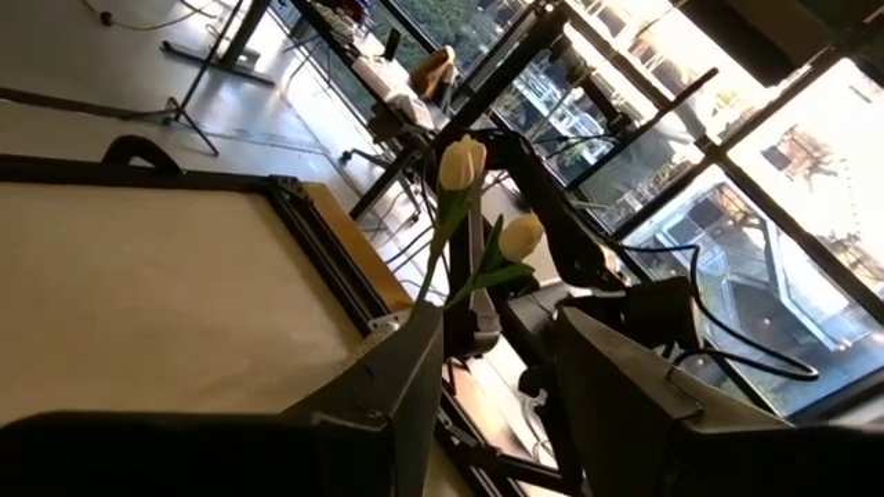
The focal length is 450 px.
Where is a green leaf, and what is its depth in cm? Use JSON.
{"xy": [489, 278], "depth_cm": 42.0}
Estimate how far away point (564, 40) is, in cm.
93.5
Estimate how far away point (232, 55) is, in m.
2.614
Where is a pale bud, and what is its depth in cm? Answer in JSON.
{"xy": [522, 232], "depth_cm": 38.7}
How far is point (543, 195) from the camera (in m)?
0.555
